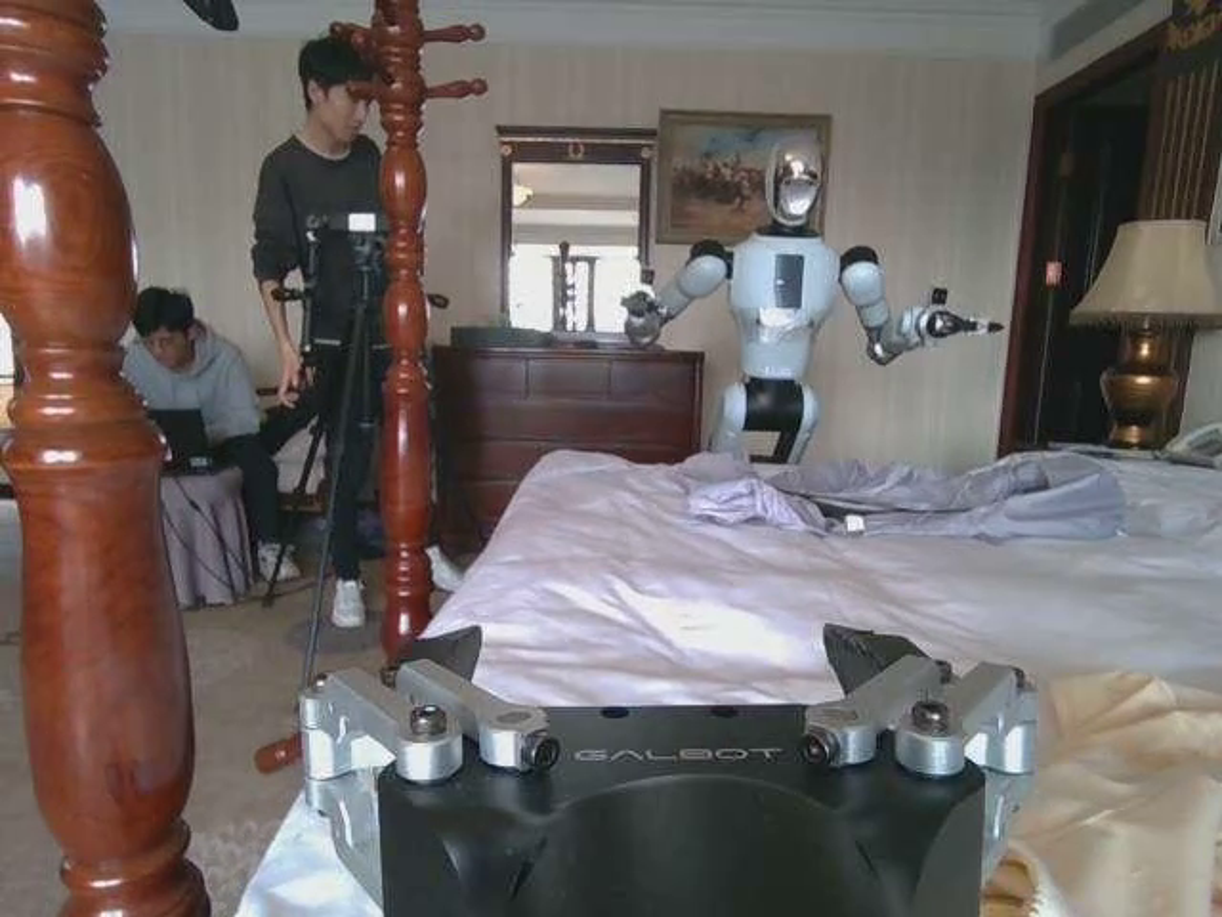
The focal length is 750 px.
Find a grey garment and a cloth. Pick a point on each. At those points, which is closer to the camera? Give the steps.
Grey garment: pixel (1058, 495), depth ≈ 118.7 cm
Cloth: pixel (214, 386), depth ≈ 287.3 cm
Depths: 118.7 < 287.3
Closer to the camera: grey garment
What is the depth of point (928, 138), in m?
3.58
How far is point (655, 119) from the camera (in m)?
3.57
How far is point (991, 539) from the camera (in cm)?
117.9
